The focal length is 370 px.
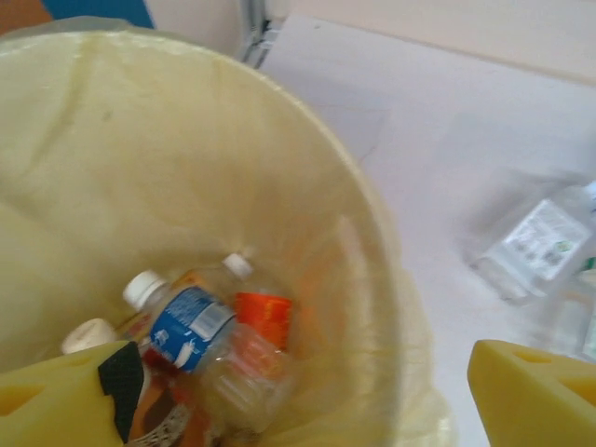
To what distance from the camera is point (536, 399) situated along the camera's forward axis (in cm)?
6.8

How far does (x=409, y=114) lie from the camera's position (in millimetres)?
533

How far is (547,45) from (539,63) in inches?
1.30

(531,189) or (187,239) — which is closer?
(187,239)

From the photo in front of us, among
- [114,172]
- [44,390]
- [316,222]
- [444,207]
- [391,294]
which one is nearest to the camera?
[44,390]

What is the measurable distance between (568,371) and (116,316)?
0.356 metres

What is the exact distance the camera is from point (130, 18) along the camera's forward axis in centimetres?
35.8

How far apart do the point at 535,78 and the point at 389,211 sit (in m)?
0.342

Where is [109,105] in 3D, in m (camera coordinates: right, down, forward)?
(-0.107, -0.066, 0.205)

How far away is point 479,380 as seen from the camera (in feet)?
0.292

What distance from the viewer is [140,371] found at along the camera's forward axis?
0.096 m

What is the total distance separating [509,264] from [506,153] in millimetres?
197

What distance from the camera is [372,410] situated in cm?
13.2

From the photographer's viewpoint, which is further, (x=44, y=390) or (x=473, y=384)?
(x=473, y=384)

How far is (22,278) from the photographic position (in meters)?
0.248

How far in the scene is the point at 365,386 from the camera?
139 millimetres

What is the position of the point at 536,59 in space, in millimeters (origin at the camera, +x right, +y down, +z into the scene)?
(364, -251, 554)
